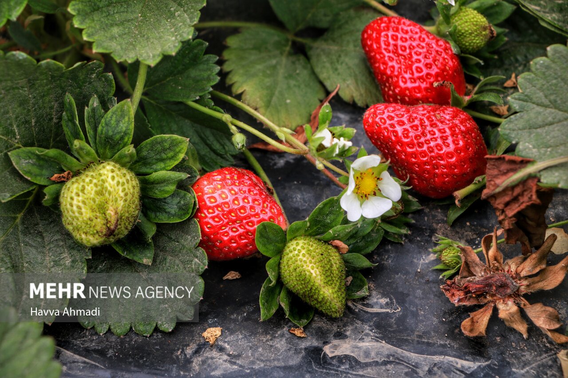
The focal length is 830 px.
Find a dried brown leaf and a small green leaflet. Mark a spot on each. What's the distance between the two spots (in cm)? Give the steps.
Dried brown leaf: pixel (517, 201), depth ≈ 25.1 cm
Small green leaflet: pixel (271, 76), depth ≈ 33.0 cm
Gap across the image ≈ 9.0 cm
Depth gap = 33.0 - 25.1 = 7.9 cm
Straight-line distance = √(gap across the image² + depth gap²) = √(9.0² + 7.9²) = 12.0 cm
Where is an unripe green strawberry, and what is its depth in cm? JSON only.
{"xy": [101, 204], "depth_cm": 24.6}
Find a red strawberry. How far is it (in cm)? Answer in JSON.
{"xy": [427, 145], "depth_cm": 27.9}
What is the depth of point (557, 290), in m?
0.267
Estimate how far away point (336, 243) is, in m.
0.266
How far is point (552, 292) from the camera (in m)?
0.266
